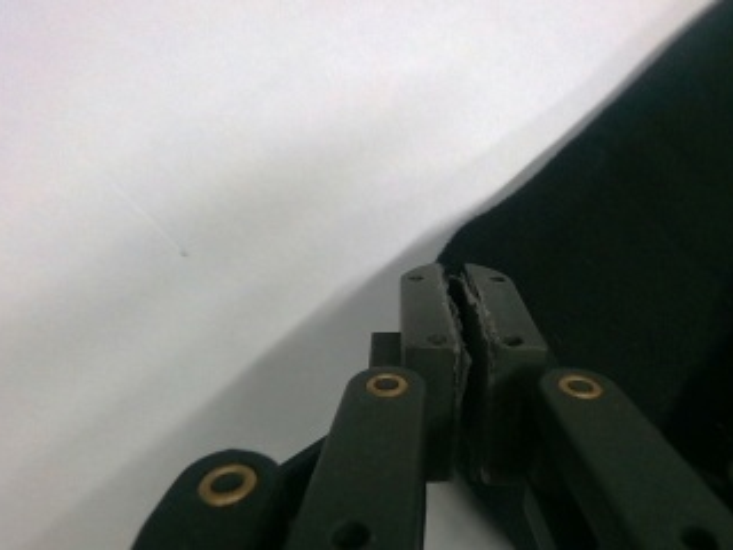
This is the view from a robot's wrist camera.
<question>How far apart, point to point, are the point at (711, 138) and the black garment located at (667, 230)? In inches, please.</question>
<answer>1.7 inches</answer>
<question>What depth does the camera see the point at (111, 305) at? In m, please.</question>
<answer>0.126 metres</answer>
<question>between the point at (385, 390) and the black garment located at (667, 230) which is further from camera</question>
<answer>the black garment located at (667, 230)</answer>
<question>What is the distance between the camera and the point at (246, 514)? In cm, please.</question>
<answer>5.4 centimetres</answer>
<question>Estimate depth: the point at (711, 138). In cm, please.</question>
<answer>15.7 centimetres</answer>
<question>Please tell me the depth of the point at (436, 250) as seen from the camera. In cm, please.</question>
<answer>13.8 centimetres</answer>
